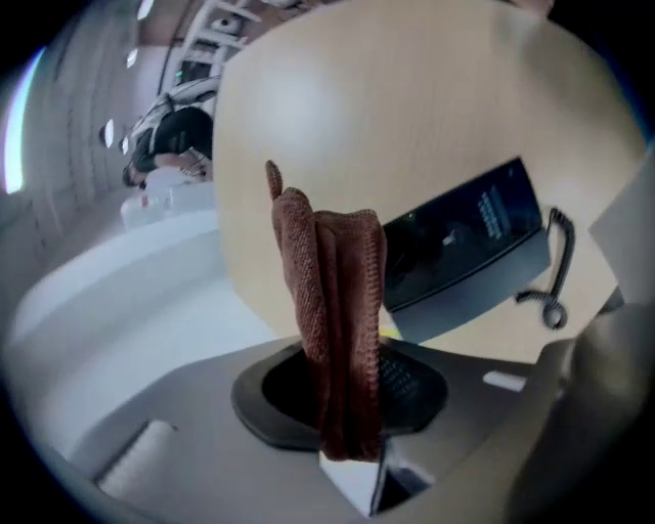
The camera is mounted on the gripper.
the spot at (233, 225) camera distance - 46.2 cm.
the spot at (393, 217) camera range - 18.1 cm.
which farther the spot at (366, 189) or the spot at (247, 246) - The spot at (247, 246).
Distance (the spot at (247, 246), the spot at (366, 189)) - 39.8 cm.
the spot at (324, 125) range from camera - 18.4 cm.
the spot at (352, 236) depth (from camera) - 9.1 cm.
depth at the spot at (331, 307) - 8.6 cm.
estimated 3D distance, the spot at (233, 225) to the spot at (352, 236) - 50.8 cm.
